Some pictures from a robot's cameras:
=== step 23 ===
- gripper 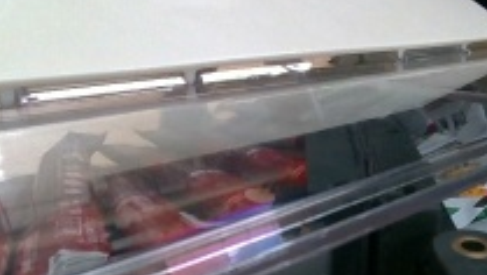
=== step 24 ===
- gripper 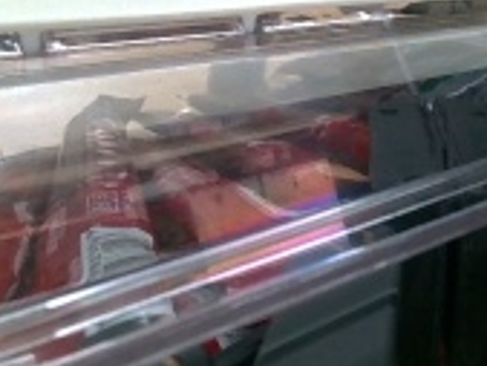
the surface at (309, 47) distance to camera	15.4cm
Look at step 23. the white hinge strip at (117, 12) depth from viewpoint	15.2cm
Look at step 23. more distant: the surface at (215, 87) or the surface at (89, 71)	The surface at (215, 87)
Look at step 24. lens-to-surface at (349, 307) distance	6.7cm
